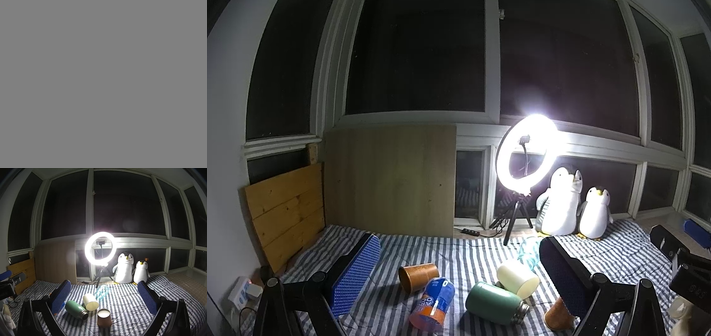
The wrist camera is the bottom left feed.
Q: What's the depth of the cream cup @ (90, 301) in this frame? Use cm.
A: about 36.9 cm
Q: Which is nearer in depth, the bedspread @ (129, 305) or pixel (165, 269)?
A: the bedspread @ (129, 305)
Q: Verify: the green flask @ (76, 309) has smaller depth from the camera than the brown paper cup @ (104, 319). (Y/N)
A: N
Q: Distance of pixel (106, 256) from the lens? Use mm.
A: about 683 mm
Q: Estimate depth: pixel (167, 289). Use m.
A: about 0.410 m
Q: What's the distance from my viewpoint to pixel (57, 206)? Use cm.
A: about 66.7 cm
